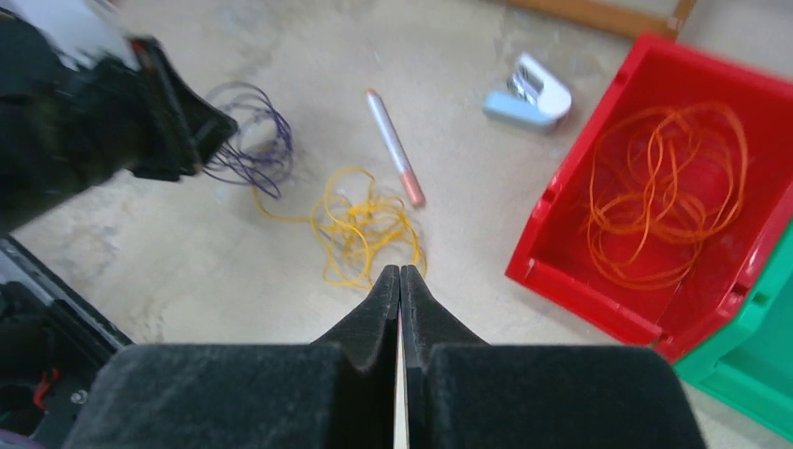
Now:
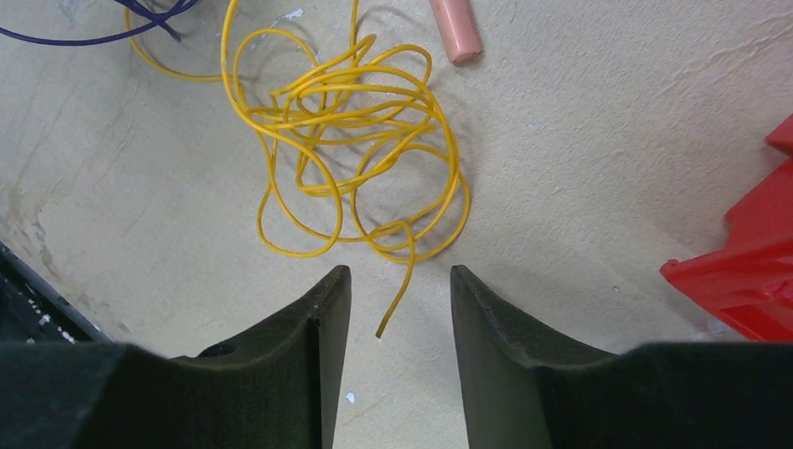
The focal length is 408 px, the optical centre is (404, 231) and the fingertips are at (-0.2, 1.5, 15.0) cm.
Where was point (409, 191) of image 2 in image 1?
[396, 263]
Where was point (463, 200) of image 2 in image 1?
[422, 265]
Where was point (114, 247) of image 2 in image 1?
[214, 323]
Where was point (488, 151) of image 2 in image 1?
[432, 242]
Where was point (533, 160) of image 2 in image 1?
[452, 244]
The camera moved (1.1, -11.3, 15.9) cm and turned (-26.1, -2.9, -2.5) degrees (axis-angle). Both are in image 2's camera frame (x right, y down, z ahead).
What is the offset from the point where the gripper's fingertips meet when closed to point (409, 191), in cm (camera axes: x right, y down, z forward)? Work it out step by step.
In image 1: (396, 263)
Lens distortion: small
Without the rotation = (396, 263) rotated by (26.1, 2.9, 2.5) degrees = (420, 69)
Disparity in y = 69 - 191 = -122 px
Pixels from centre = 69 - 231 = -162 px
Depth = (focal length * move down - pixels from centre * move ahead) / disparity = (408 * (-11.3) - (-162) * 15.9) / (-122) = (-4610.4 - (-2575.8)) / (-122) = -2034.6 / (-122) = 16.7 cm
Right of the camera = (x - centre x) * depth / focal length = (409 - 404) * 16.7 / 408 = 0.2 cm
Down from the camera = (y - centre y) * depth / focal length = (191 - 231) * 16.7 / 408 = -1.6 cm
Offset = (right, down, depth) - fingertips = (0.2, -1.6, 16.7) - (-0.2, 1.5, 15.0) = (0.4, -3.1, 1.7) cm
Between the fingers? no
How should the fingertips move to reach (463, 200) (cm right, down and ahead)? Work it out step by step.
In image 1: (422, 265)
Lens distortion: small
Without the rotation = (422, 265) rotated by (26.1, 2.9, 2.5) degrees = (448, 73)
Disparity in y = 73 - 200 = -127 px
Pixels from centre = 73 - 231 = -158 px
Depth = (focal length * move down - pixels from centre * move ahead) / disparity = (408 * (-11.3) - (-158) * 15.9) / (-127) = (-4610.4 - (-2512.2)) / (-127) = -2098.2 / (-127) = 16.5 cm
Right of the camera = (x - centre x) * depth / focal length = (463 - 404) * 16.5 / 408 = 2.4 cm
Down from the camera = (y - centre y) * depth / focal length = (200 - 231) * 16.5 / 408 = -1.3 cm
Offset = (right, down, depth) - fingertips = (2.4, -1.3, 16.5) - (-0.2, 1.5, 15.0) = (2.6, -2.8, 1.5) cm
Between the fingers? no
